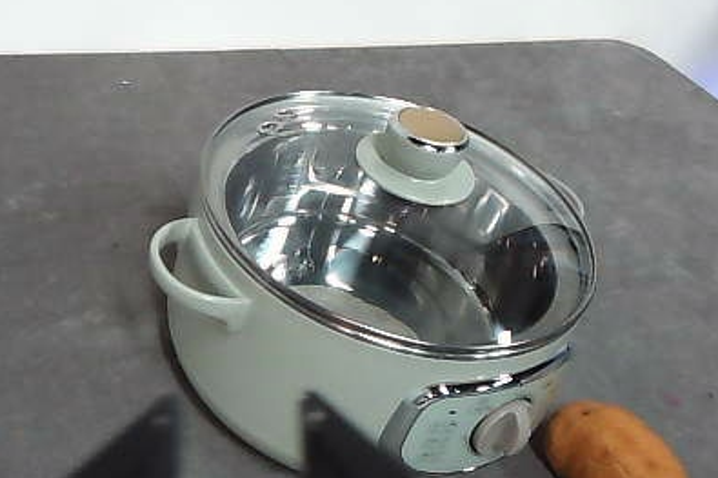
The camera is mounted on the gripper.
Suppose the lid gets carried past the potato to its far side. Would it go right or left across the image? -> right
Drawing a vertical divider line midway between the potato and the lid, which side of it is the potato on, right or left? -> right
In a coordinate system for this image where y increases upward, would the potato get a lower y value than the lid? -> yes
